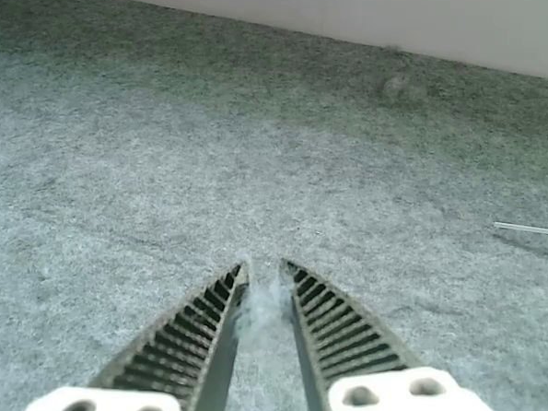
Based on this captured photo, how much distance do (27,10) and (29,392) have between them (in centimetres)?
41.3

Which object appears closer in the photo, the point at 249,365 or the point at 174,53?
the point at 249,365

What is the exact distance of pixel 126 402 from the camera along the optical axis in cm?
7.0

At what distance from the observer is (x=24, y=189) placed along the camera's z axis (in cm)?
26.5

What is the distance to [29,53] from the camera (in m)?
0.378

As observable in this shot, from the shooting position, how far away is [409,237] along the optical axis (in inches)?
10.03

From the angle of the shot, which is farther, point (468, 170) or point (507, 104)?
point (507, 104)

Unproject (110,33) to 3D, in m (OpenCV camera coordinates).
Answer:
(-0.161, -0.169, 0.411)

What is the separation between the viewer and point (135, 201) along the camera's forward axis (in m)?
0.263

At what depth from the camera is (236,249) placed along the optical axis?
0.242 metres

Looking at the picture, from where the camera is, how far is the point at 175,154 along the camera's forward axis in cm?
29.6

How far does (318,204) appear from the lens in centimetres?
26.9

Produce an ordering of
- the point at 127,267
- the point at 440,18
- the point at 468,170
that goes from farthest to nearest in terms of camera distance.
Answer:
the point at 440,18
the point at 468,170
the point at 127,267

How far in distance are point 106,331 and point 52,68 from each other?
26.4 cm

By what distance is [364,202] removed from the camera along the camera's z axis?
27.3 centimetres

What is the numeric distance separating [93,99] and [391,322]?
28.0 centimetres

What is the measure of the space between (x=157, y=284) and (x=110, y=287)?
0.080 ft

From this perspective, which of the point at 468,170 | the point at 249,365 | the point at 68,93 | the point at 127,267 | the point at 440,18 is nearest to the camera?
the point at 249,365

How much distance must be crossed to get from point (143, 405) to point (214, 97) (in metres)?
0.304

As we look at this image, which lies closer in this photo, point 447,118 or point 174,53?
point 447,118

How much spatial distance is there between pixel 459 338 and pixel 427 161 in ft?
0.451

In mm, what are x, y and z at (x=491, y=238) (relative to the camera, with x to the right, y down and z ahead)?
(134, 20, 258)

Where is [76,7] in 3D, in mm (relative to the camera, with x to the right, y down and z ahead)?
(-211, -211, 447)
